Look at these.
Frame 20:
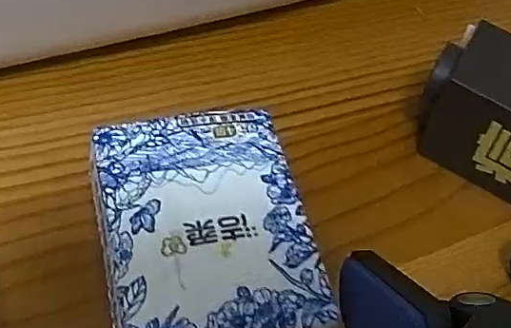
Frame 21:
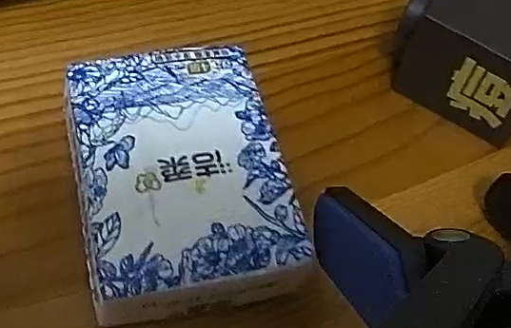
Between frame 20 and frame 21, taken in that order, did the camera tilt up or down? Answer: down
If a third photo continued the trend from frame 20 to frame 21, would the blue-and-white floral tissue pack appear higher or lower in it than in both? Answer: higher
